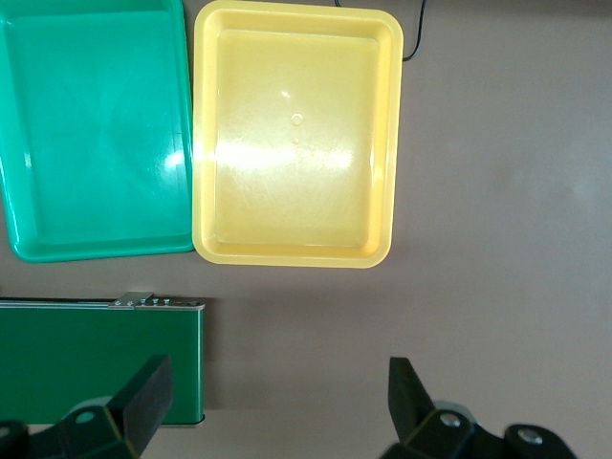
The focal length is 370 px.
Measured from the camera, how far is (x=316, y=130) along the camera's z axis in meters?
0.506

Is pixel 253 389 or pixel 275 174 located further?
pixel 253 389

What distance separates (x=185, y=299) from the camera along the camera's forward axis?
52.4 centimetres

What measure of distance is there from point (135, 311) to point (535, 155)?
1.907 feet

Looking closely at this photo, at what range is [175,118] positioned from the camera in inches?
19.45

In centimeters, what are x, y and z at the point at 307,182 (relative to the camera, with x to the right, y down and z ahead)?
(-0.1, -6.8, 51.3)

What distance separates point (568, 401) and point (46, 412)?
741 millimetres

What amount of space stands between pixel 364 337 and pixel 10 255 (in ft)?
1.676

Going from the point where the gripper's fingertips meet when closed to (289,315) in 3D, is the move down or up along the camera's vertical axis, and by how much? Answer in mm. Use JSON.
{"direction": "down", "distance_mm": 61}

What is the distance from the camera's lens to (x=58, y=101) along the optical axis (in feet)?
1.593

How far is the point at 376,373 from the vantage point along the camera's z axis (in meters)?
0.550

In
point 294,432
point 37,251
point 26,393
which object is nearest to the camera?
point 26,393

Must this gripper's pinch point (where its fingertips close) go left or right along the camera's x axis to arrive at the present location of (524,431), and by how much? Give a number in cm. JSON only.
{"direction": "right", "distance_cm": 6.8}

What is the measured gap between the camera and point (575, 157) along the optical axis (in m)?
0.530

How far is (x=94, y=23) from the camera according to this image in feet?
1.566

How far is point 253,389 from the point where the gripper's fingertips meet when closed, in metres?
0.423

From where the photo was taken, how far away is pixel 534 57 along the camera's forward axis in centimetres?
51.2

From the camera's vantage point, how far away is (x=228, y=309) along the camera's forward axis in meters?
0.528

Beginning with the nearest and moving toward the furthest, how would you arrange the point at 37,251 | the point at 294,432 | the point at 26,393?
1. the point at 26,393
2. the point at 37,251
3. the point at 294,432

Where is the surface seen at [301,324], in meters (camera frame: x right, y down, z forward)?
(-0.010, 0.135, 0.536)

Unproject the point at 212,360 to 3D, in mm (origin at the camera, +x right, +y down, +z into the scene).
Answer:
(-139, 189, 535)

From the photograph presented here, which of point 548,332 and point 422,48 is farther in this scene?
point 548,332

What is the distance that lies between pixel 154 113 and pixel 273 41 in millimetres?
186

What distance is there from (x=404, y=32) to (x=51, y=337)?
60.1 cm

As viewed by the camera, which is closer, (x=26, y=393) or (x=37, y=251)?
(x=26, y=393)

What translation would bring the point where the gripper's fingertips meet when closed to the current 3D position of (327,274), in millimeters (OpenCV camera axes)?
(38, 3, 366)

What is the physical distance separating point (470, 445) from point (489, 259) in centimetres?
49.6
